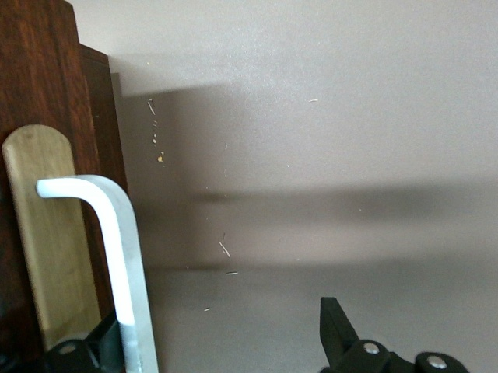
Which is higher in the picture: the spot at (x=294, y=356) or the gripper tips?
the gripper tips
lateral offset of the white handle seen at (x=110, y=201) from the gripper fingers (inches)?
left: 1.7
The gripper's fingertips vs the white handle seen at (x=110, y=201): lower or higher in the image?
lower
